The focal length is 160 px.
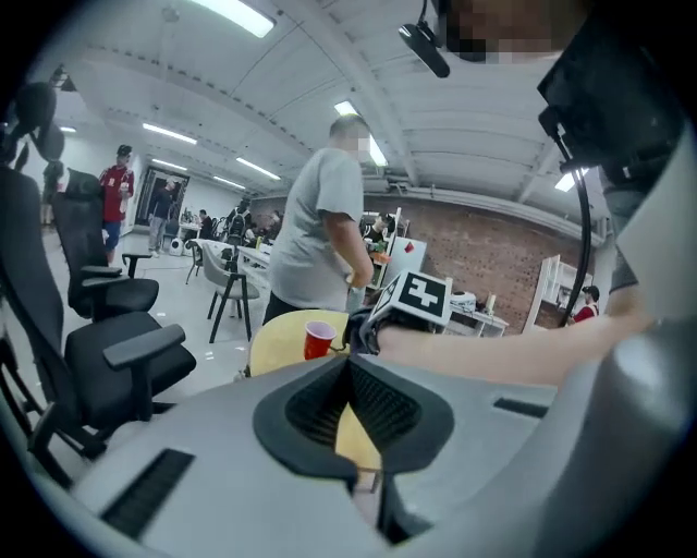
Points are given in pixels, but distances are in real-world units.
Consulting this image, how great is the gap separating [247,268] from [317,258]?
1352 mm

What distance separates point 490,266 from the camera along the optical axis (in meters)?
2.472

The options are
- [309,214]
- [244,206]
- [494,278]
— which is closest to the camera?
[309,214]

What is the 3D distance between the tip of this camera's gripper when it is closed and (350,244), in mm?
498

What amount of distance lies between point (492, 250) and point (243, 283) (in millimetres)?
3786

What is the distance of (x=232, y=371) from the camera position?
3.329 ft

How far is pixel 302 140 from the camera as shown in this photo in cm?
266.5

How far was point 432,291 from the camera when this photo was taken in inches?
7.19

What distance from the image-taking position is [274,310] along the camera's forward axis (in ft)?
2.490

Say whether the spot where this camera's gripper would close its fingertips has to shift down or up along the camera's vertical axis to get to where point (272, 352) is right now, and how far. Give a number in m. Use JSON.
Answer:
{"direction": "down", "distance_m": 0.120}

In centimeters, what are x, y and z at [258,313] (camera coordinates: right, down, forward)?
(-118.5, 50.8, 200.9)

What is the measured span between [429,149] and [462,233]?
1.646 metres

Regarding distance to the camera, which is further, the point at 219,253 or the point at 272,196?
the point at 272,196

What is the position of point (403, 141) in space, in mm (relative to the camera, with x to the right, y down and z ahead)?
(836, -2015, 1997)

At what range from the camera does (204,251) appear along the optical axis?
1062 mm

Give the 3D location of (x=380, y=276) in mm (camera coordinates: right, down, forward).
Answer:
(591, 17, 2916)

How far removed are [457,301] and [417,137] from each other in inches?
100.81

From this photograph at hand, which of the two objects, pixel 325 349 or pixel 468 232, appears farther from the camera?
pixel 468 232

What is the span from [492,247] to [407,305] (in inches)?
138.72

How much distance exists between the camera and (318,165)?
58.4cm

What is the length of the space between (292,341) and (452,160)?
3301 mm

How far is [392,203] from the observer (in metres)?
3.509

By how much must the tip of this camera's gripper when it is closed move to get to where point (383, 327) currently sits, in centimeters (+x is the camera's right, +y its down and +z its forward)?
(3.6, 1.1, 8.4)

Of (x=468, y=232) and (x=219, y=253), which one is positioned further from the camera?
(x=468, y=232)

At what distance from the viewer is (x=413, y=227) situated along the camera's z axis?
3267 millimetres

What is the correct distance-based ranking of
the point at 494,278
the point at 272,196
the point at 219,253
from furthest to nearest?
1. the point at 272,196
2. the point at 494,278
3. the point at 219,253

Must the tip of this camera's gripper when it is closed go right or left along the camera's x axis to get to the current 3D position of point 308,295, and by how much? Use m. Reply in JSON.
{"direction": "left", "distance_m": 0.178}
